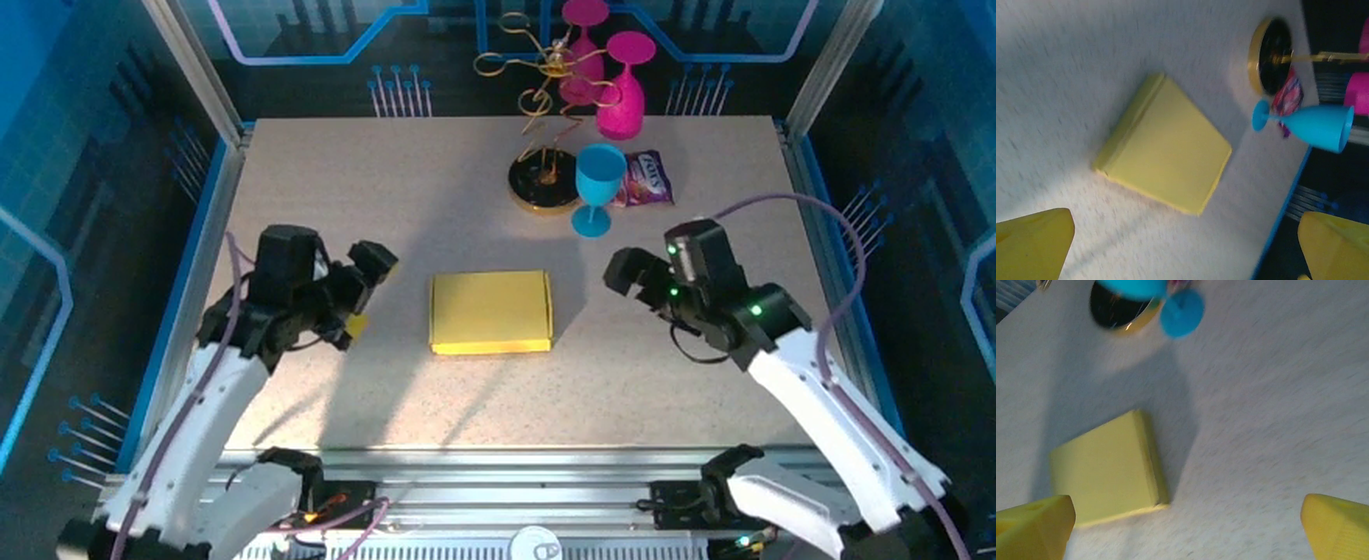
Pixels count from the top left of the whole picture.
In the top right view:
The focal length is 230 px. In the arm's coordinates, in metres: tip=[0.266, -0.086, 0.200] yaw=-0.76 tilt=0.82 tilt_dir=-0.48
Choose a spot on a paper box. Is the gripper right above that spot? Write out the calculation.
Paper box: at (1165, 149)
Spot straight below the gripper: (1049, 139)
Offset right in the picture ≈ 0.123 m
Offset up in the picture ≈ -0.031 m
Picture right, in the arm's axes = (cos(yaw), sin(yaw)) = (cos(-0.76), sin(-0.76)) = (0.725, -0.689)
Picture up, in the arm's axes = (-sin(yaw), cos(yaw)) = (0.689, 0.725)
Move = offset right × picture right + offset up × picture up = 0.123 × (0.725, -0.689) + (-0.031) × (0.689, 0.725) = (0.068, -0.107) m
New position = tip + move = (0.266, -0.086) + (0.068, -0.107) = (0.334, -0.193) m
Length of the move = √(0.068² + (-0.107)²) = 0.127 m
Lined up (within 0.02 m)? 0.127 ≥ 0.02, so no
